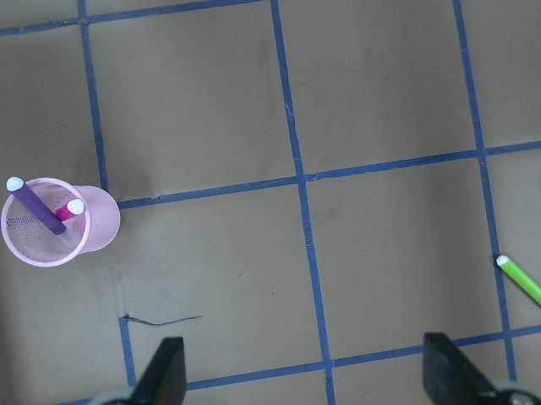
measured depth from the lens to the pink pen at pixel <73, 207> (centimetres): 37.9
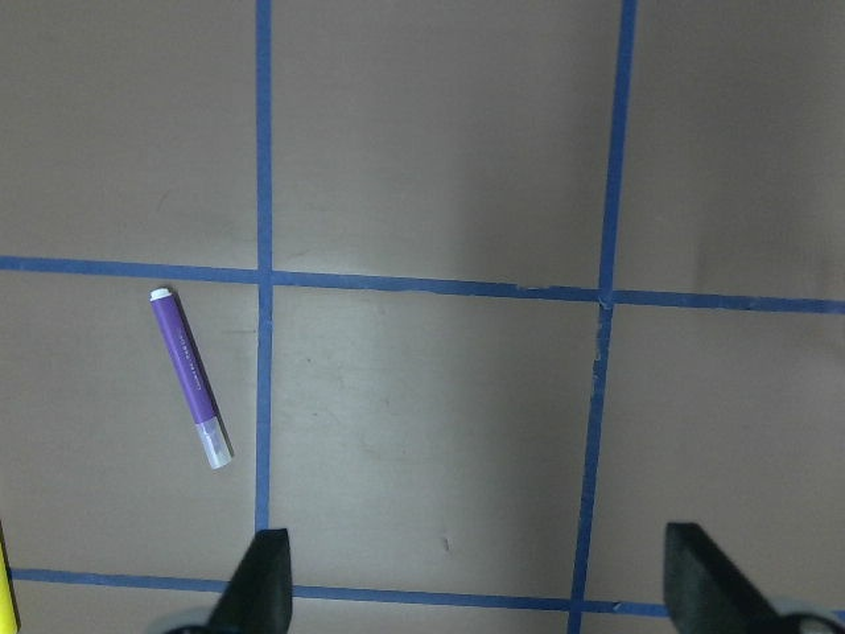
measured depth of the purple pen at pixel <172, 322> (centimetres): 42.6
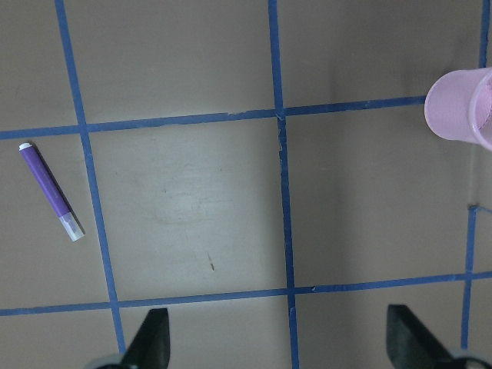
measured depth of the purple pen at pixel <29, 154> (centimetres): 43.0
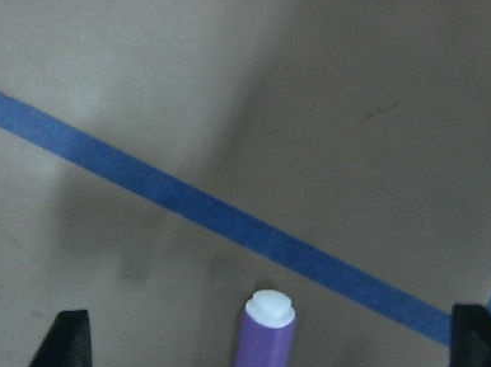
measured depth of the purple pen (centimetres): 17.6
